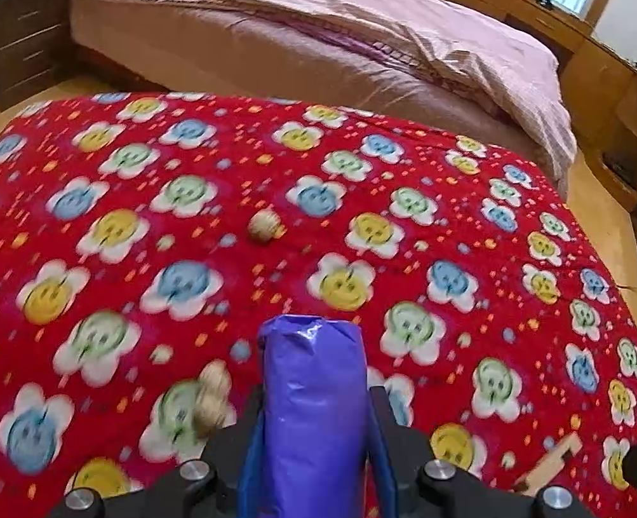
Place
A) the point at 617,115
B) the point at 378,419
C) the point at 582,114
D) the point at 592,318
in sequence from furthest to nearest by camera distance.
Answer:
1. the point at 582,114
2. the point at 617,115
3. the point at 592,318
4. the point at 378,419

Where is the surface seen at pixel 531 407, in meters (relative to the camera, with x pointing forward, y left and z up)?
(0.189, -0.123, -0.083)

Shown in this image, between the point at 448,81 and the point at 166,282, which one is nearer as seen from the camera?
the point at 166,282

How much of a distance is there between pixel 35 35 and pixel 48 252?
5.345ft

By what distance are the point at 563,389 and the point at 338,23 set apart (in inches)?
37.17

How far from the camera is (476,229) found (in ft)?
0.929

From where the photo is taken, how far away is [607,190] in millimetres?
2014

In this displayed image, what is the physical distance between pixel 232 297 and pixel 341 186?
0.404 ft

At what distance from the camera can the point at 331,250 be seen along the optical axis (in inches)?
9.09

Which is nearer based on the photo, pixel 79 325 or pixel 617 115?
pixel 79 325

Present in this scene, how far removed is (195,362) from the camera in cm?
16.4

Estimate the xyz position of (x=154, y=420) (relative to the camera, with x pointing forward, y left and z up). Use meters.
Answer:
(0.143, 0.069, -0.066)

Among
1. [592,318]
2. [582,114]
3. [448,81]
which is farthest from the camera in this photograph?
[582,114]

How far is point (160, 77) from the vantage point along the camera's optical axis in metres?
1.132

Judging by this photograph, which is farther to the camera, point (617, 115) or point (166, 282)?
point (617, 115)

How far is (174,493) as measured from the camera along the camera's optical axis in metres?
0.061

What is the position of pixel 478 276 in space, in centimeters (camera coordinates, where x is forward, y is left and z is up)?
(24.9, -10.8, -1.0)

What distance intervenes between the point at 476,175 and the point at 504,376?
0.690ft

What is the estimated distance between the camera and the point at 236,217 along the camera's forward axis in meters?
0.232

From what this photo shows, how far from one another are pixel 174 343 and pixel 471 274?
0.617 feet

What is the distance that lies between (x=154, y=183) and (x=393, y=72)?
75.3 cm

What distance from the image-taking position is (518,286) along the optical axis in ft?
0.828

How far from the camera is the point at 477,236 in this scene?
27.8 centimetres
